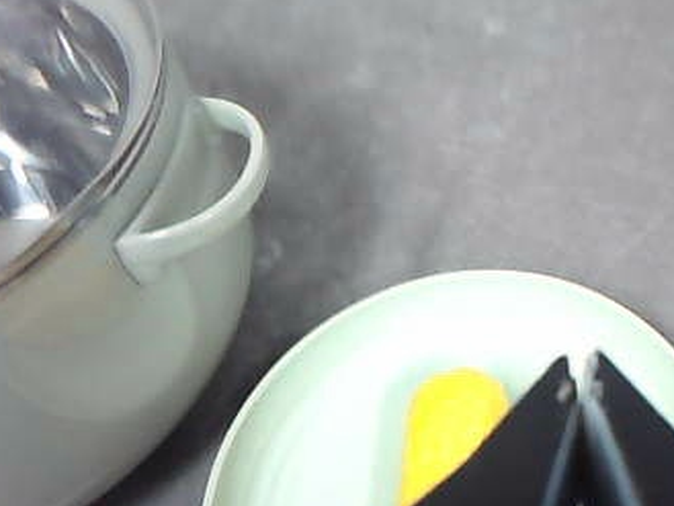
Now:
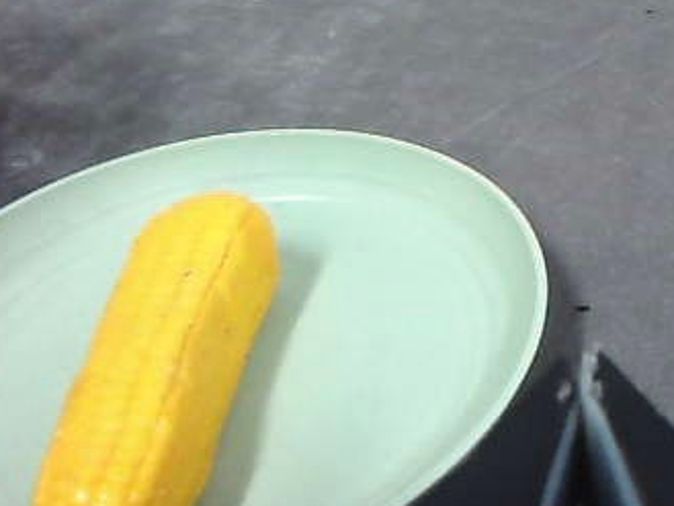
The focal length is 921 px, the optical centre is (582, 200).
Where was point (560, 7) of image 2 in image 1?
out of view
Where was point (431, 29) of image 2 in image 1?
[595, 95]
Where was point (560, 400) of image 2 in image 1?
on the gripper
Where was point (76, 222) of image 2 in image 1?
[340, 361]
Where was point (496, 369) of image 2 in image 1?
out of view
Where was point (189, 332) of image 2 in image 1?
out of view
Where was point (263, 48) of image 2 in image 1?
[446, 113]
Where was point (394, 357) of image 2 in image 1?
out of view
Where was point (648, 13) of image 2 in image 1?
out of view
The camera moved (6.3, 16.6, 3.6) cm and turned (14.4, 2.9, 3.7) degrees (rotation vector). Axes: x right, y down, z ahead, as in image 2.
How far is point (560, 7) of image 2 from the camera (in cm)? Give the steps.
Same point in image 1: out of view, so can't triangulate
Depth ≈ 52.0 cm
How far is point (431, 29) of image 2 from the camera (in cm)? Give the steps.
Same point in image 1: (595, 95)
Lens distortion: small
With the camera's turn undone = (595, 95) rotated by (-14.4, -2.9, -3.7) degrees = (549, 329)
Parallax in y = 329 − 29 = 300 px
Pixels from centre = 329 − 200 = 129 px
Depth = (focal length × move down − pixels from centre × move ahead) / parallax = (921 × 16.6 − 129 × 3.6) / 300 = (15288.6 − 464.4) / 300 = 14824.2 / 300 = 49.4 cm
